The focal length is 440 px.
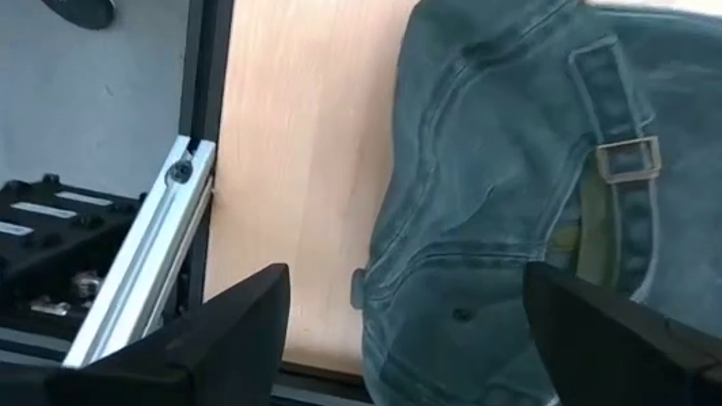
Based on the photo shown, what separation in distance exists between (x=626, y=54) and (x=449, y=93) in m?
0.07

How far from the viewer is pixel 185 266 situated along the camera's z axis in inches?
9.10

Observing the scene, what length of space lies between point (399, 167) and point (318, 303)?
9.1cm

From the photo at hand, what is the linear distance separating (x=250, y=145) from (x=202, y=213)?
0.133 feet

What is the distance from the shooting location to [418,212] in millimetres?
182

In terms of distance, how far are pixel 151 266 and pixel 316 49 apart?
0.12 meters

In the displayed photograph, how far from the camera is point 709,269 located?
0.19 meters

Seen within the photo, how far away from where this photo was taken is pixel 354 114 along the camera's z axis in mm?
204

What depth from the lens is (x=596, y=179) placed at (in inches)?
7.17

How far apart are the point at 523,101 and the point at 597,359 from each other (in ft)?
0.40

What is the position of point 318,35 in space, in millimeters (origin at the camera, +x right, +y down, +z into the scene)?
(-19, -75, 197)

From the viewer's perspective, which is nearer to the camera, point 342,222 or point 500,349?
point 500,349

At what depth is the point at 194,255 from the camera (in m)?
0.23

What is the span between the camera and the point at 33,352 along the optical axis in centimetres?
21.1

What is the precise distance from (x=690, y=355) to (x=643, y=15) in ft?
0.50

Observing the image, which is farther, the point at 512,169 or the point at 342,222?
the point at 342,222

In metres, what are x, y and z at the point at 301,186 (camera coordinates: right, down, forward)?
(-0.029, -0.008, 0.214)

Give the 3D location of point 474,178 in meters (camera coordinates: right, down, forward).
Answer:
(0.047, -0.010, 0.183)

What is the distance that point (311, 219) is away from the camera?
0.715 feet

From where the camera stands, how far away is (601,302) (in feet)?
0.26

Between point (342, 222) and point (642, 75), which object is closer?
point (642, 75)
